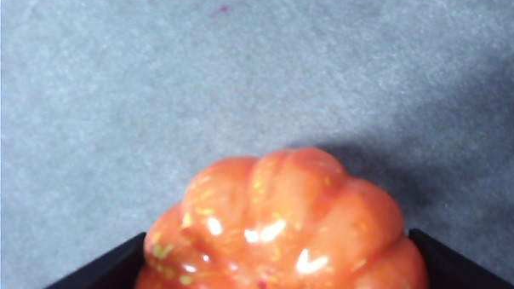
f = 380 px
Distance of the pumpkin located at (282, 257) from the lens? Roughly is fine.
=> ~3 in.
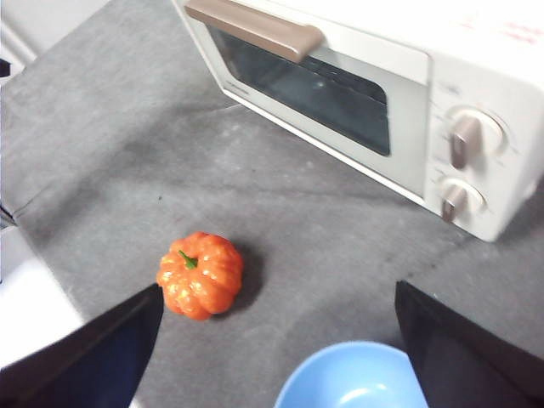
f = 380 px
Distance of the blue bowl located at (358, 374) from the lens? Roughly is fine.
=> ~12 in.
